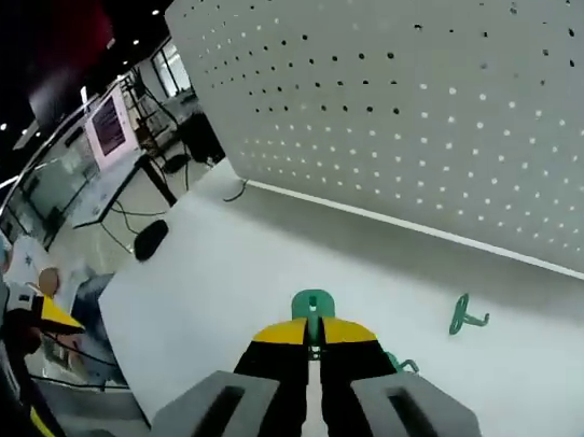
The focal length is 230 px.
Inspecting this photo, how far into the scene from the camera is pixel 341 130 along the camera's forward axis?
0.224m

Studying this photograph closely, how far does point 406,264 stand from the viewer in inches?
9.17

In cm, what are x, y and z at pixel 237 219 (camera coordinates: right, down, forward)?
(-9.3, 0.1, 38.1)

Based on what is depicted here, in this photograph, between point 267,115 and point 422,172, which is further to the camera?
point 267,115

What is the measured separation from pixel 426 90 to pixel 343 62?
76mm

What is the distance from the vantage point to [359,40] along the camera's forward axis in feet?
0.450

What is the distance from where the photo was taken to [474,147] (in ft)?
0.463

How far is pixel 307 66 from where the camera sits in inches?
7.26

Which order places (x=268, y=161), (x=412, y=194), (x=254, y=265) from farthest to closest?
(x=268, y=161), (x=254, y=265), (x=412, y=194)

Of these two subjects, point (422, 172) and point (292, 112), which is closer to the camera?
point (422, 172)

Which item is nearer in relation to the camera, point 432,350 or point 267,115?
point 432,350

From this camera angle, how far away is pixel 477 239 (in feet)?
0.659

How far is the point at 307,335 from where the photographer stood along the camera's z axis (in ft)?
0.297

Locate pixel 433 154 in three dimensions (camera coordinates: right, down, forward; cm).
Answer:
(13.0, -5.9, 17.5)

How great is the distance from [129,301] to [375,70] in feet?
1.647

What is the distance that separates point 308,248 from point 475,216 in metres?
0.209

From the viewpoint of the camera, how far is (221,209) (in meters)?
0.418

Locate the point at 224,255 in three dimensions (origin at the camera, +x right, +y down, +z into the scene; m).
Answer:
(-0.103, 0.057, 0.334)

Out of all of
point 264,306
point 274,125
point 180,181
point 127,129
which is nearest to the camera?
point 264,306

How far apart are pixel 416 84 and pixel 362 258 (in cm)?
19.7

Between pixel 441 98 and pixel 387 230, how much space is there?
0.587 feet

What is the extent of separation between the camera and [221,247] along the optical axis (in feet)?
1.144

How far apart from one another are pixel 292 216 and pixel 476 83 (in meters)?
0.292
